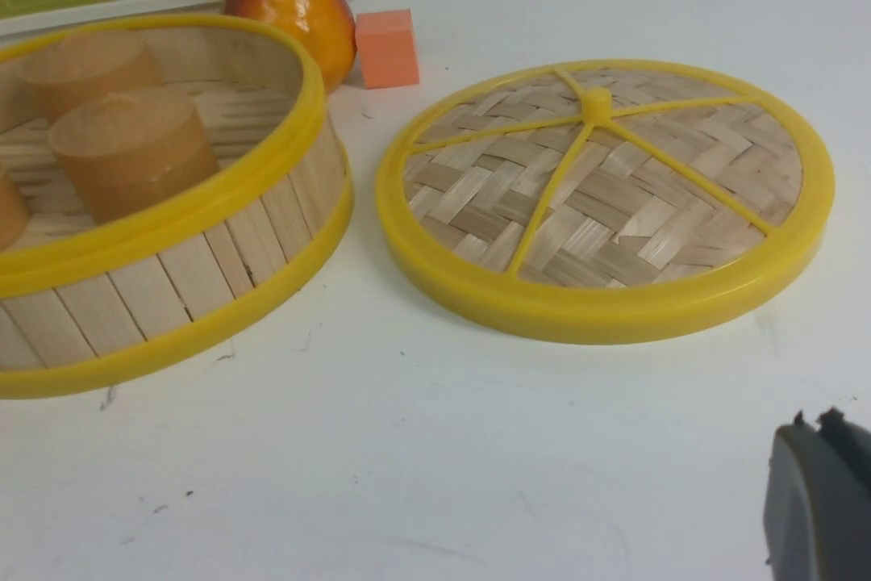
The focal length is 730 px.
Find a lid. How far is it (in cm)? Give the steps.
Pixel: (603, 208)
Endpoints: (378, 202), (830, 202)
Apparent span = 830 - 378 = 452 px
Physical span ≈ 20.6 cm
Depth = focal length · physical span / apparent span = 730 · 20.6 / 452 = 33.3 cm
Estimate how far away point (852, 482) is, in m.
0.092
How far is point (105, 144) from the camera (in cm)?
30.8
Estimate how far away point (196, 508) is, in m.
0.257
